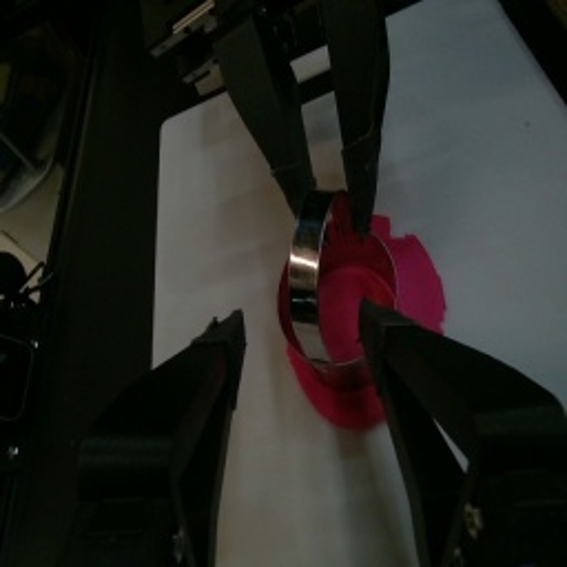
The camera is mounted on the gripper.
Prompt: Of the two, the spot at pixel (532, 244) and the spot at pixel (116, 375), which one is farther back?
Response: The spot at pixel (116, 375) is the farther one.

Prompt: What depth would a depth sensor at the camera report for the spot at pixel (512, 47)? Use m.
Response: 0.248 metres, roughly.

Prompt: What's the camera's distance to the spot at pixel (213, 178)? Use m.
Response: Roughly 0.293 metres.

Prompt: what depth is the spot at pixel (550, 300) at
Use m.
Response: About 0.177 metres from the camera.

